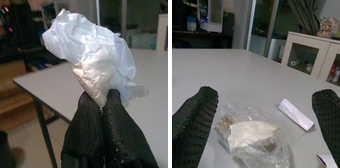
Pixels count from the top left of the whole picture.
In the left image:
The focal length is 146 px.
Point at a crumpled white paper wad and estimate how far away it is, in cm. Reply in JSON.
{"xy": [91, 61], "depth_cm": 8.7}
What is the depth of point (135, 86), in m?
0.113
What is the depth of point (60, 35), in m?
0.093
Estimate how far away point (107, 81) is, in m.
0.089
